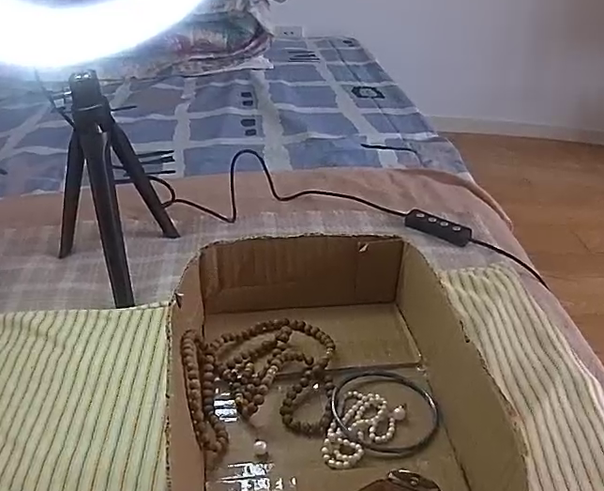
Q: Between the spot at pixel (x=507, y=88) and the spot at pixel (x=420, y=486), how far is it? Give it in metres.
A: 1.745 metres
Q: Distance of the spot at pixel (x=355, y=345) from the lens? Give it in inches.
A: 16.4 inches
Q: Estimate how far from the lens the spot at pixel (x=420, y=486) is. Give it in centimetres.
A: 28.0 centimetres
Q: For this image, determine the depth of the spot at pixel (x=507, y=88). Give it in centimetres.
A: 177.8 centimetres
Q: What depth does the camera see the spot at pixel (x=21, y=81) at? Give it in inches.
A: 45.1 inches
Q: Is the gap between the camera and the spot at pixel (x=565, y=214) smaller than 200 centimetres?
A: yes
